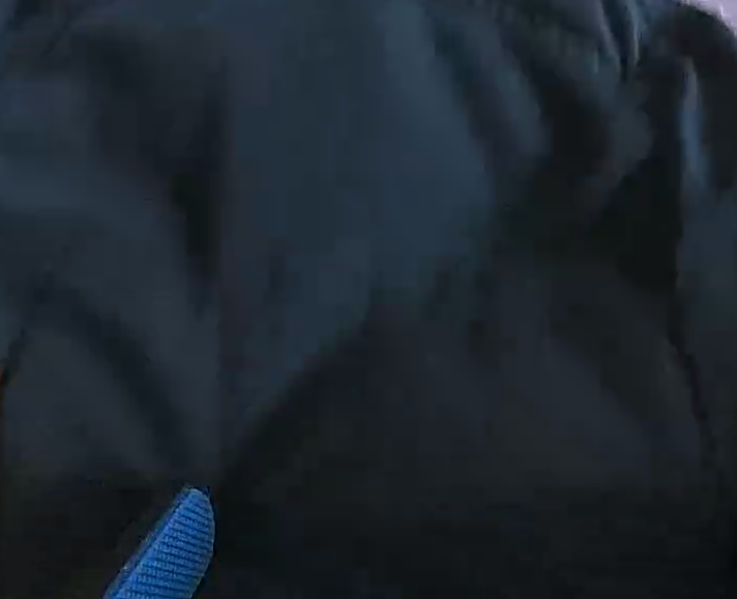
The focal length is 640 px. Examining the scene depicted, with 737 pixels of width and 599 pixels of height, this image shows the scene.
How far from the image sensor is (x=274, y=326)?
0.134 metres

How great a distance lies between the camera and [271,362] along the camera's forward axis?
0.132 m

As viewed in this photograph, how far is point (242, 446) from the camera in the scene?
12.7 cm

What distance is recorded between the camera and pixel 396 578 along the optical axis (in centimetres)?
11.7

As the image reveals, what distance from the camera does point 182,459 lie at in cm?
12.4

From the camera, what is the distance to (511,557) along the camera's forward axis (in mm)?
115

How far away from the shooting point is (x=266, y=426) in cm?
12.8

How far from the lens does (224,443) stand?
126 mm

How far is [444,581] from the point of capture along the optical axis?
11.5 cm
